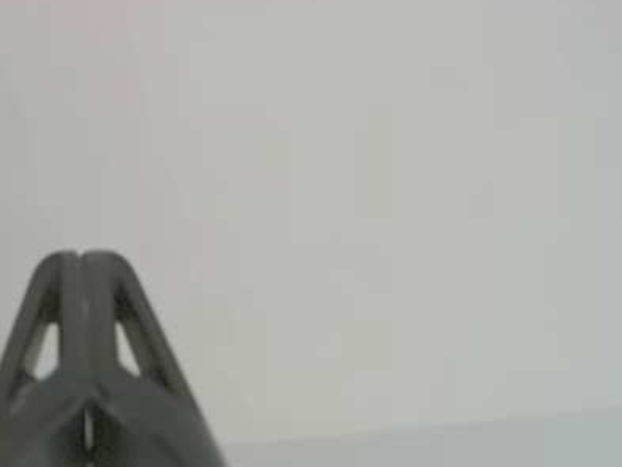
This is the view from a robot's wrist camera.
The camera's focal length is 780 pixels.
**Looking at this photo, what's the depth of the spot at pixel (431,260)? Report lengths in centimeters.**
72.1 cm

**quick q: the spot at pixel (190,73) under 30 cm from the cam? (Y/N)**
N

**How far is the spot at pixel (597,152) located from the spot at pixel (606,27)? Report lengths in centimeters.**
10.7 cm

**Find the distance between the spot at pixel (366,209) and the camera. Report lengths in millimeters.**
681 mm

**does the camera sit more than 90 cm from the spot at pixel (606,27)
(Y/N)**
N

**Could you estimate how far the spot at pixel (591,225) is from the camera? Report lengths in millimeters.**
724 mm

